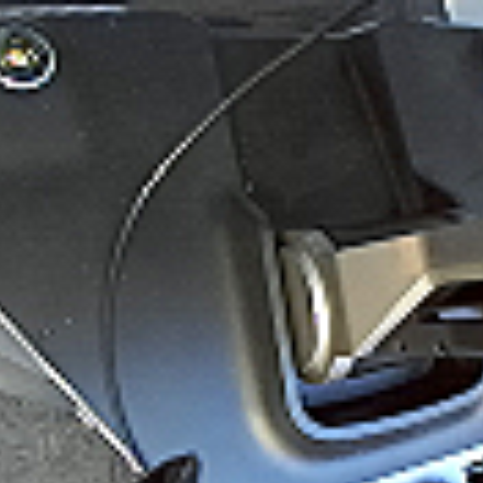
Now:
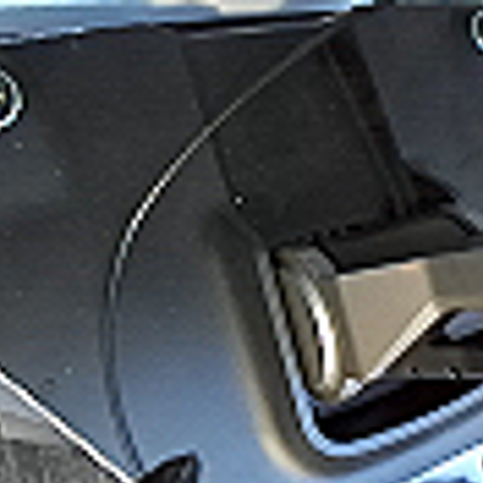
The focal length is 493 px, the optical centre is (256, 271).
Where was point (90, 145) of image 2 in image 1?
[114, 115]
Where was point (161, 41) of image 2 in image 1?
[193, 29]
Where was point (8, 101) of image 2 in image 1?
[42, 64]
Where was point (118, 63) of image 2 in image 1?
[149, 43]
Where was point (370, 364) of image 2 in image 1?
[360, 340]
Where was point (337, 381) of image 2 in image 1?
[327, 360]
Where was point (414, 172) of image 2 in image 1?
[421, 179]
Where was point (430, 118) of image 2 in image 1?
[443, 132]
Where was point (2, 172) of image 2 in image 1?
[28, 130]
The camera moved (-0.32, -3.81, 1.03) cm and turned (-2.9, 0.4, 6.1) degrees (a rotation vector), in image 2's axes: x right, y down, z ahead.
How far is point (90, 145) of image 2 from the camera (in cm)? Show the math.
Same point in image 1: (114, 115)
Lens distortion: small
Without the rotation = (114, 115) rotated by (2.9, -0.4, -6.1) degrees = (90, 103)
Disparity in y = 103 − 145 = -42 px
Pixels from centre = 103 − 271 = -168 px
Depth = (focal length × move down − pixels from centre × move ahead) / disparity = (493 × (-3.81) − (-168) × 1.03) / (-42) = (-1878.33 − (-173.04)) / (-42) = -1705.29 / (-42) = 40.6 cm
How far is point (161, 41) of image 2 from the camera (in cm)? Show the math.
Same point in image 1: (193, 29)
Lens distortion: small
Without the rotation = (193, 29) rotated by (2.9, -0.4, -6.1) degrees = (160, 6)
Disparity in y = 6 − 41 = -35 px
Pixels from centre = 6 − 271 = -265 px
Depth = (focal length × move down − pixels from centre × move ahead) / disparity = (493 × (-3.81) − (-265) × 1.03) / (-35) = (-1878.33 − (-272.95)) / (-35) = -1605.38 / (-35) = 45.9 cm
